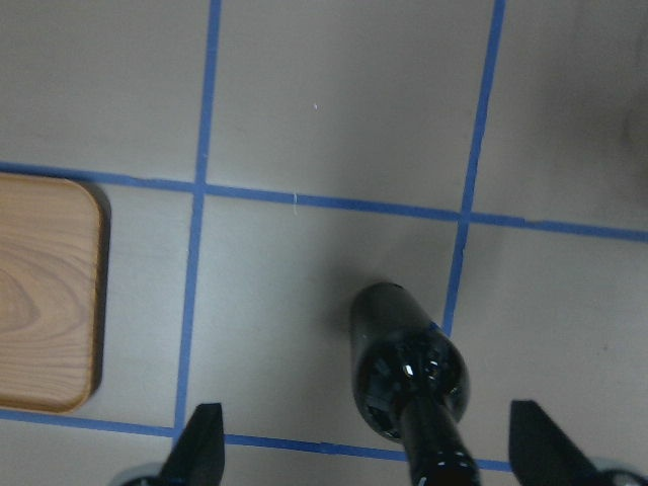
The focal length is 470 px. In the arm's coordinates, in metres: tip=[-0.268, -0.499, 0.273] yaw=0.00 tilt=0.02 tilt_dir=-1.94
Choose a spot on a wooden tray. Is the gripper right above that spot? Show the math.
Wooden tray: at (53, 222)
Going straight down, the gripper lands at: (342, 269)
Gap right in the picture ≈ -0.265 m
Gap up in the picture ≈ 0.047 m
Picture right, in the arm's axes = (cos(yaw), sin(yaw)) = (cos(0.00), sin(0.00)) = (1.000, 0.000)
Picture up, in the arm's axes = (-sin(yaw), cos(yaw)) = (0.000, 1.000)
Move = gap right × picture right + gap up × picture up = -0.265 × (1.000, 0.000) + 0.047 × (0.000, 1.000) = (-0.265, 0.047) m
Target = tip + move = (-0.268, -0.499) + (-0.265, 0.047) = (-0.533, -0.452) m
Distance to move = √((-0.265)² + 0.047²) = 0.269 m
Lined up (within 0.02 m)? 0.269 ≥ 0.02, so no
